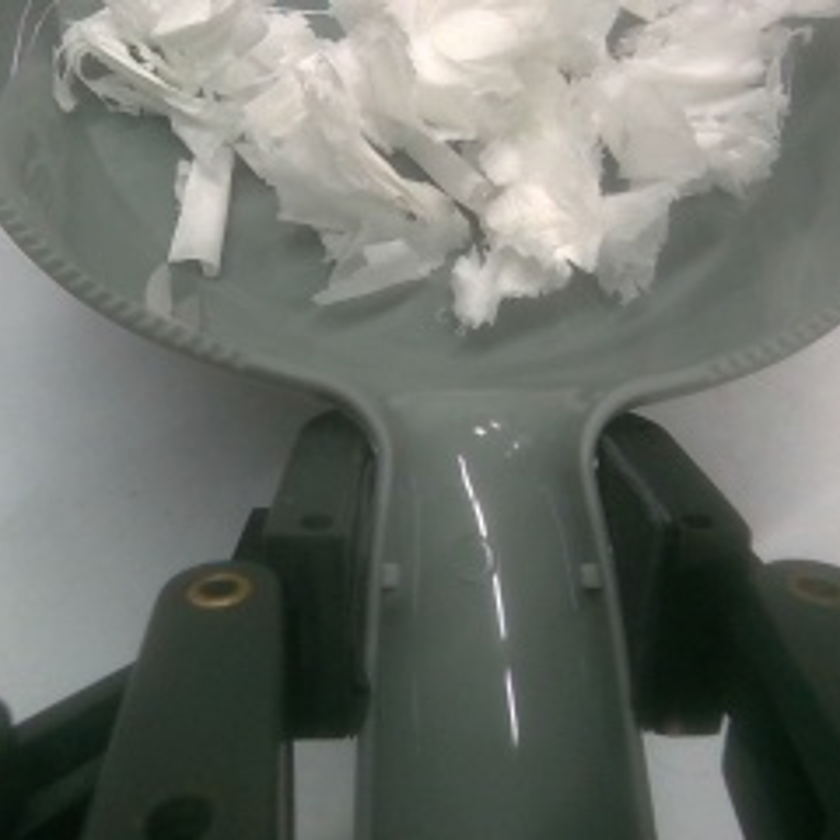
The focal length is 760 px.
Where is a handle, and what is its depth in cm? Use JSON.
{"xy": [502, 754], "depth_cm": 7.7}
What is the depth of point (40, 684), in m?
0.136
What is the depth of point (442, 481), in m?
0.095
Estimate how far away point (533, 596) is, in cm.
8.6
